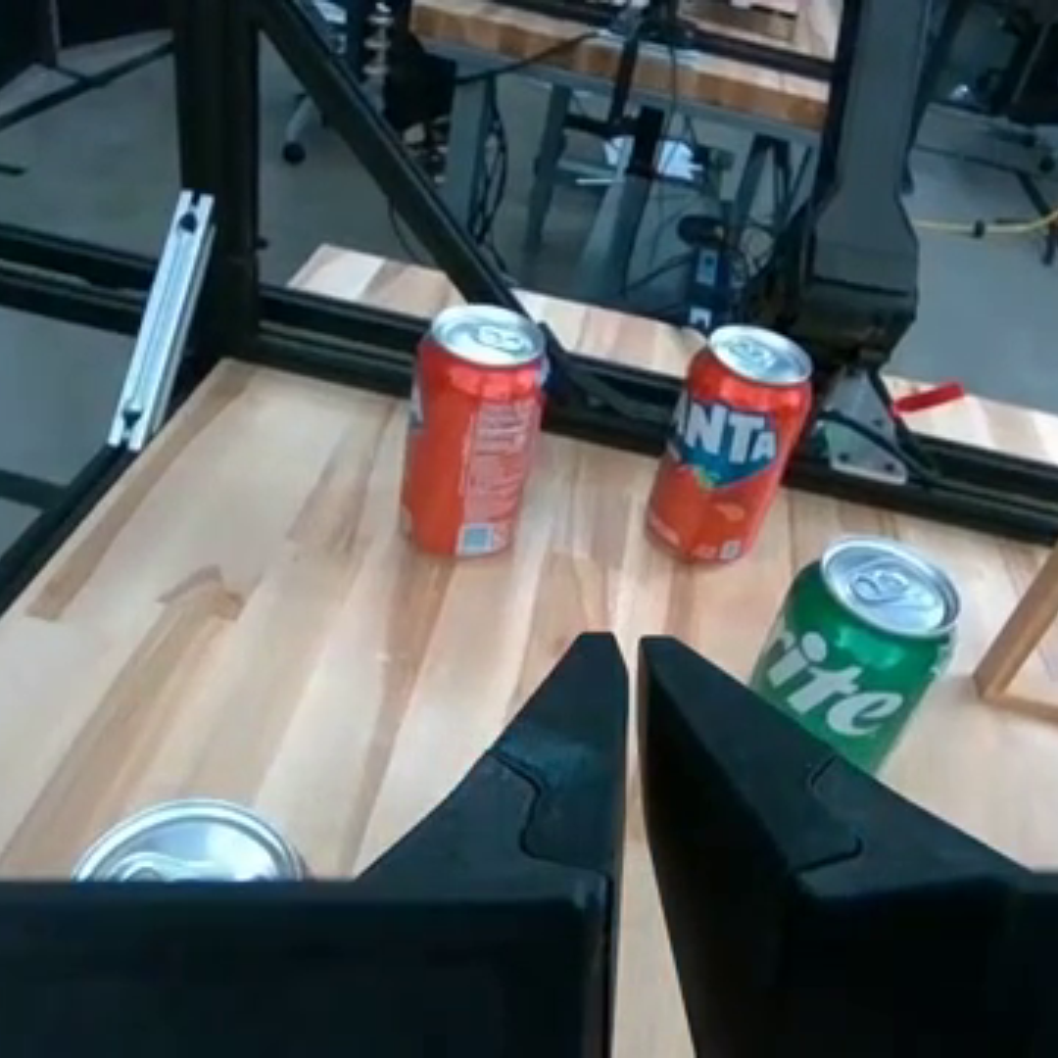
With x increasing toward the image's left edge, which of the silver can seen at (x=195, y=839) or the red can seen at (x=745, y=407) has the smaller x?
the red can
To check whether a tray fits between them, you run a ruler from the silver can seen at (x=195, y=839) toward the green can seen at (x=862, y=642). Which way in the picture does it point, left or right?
right
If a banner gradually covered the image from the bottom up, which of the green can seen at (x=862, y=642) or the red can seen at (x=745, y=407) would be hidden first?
the green can
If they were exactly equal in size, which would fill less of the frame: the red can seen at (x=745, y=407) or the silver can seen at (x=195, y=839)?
the red can
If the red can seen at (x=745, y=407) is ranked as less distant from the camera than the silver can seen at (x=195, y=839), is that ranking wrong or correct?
wrong
